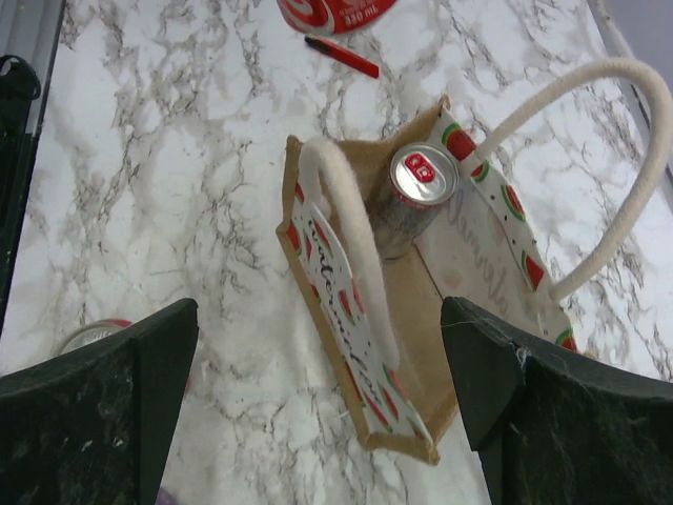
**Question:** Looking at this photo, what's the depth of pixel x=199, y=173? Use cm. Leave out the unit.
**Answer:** 43.5

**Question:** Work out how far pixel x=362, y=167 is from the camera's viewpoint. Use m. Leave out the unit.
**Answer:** 0.309

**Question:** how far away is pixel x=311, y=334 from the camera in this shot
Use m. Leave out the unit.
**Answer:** 0.389

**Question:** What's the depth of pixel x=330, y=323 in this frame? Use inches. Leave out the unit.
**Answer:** 14.6

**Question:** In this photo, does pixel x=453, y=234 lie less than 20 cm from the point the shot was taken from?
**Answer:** no

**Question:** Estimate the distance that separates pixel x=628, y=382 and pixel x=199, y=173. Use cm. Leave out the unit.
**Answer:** 42.7

